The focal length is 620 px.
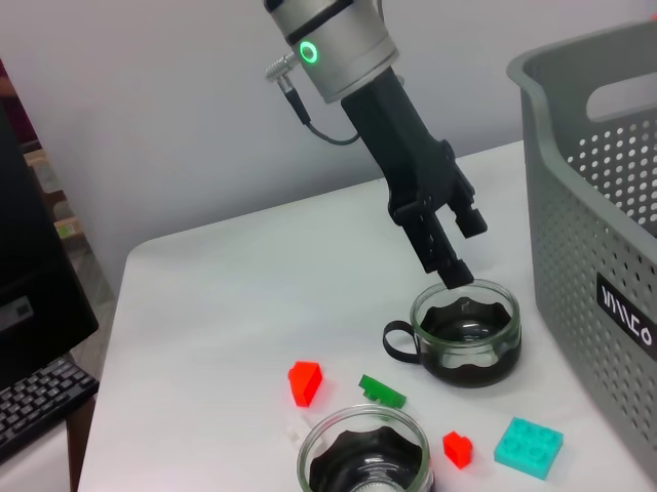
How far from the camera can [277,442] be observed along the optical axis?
436mm

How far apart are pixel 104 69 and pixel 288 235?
25.7 cm

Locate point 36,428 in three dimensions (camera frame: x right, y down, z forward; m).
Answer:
(-0.367, 0.221, 0.772)

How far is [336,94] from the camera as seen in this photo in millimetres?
387

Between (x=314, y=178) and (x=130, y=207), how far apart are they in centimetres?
22.1

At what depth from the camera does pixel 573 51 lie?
42.7cm

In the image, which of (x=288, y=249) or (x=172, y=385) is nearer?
(x=172, y=385)

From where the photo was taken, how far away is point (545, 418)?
0.406 meters

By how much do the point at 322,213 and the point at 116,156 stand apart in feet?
0.788

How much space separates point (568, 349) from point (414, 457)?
0.441 feet

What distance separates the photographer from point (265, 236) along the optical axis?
689 mm

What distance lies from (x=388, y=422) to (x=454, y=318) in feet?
0.381

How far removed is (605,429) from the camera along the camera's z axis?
0.390 meters

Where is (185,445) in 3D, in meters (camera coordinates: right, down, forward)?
(-0.108, 0.142, 0.453)

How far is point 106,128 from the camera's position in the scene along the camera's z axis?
2.247 feet

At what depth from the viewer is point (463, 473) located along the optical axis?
38.5 cm

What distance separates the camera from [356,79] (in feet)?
1.234

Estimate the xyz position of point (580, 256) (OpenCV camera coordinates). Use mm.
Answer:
(141, 4, 359)

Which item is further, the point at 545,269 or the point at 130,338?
the point at 130,338

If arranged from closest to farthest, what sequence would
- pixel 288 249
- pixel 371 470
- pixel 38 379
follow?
pixel 371 470 < pixel 288 249 < pixel 38 379

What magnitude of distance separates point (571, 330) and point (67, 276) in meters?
0.574

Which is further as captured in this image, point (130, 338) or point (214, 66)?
point (214, 66)

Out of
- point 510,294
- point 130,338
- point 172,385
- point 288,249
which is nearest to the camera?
point 510,294
